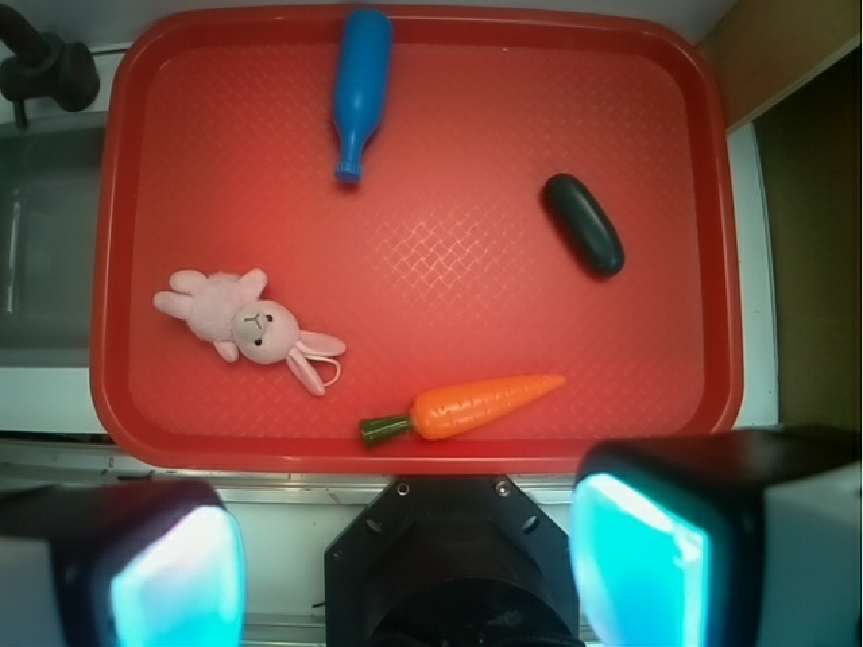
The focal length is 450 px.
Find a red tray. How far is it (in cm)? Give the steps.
Pixel: (701, 201)
Opposite edges: (97, 241), (734, 241)
Span in pixels = 734 − 97 = 637 px
Real span ≈ 41.7 cm
Distance from the camera = focal length × real span / span in pixels = 450 × 41.7 / 637 = 29.5 cm
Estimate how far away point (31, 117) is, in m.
0.309
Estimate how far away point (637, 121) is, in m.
0.296
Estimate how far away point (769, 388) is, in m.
0.292
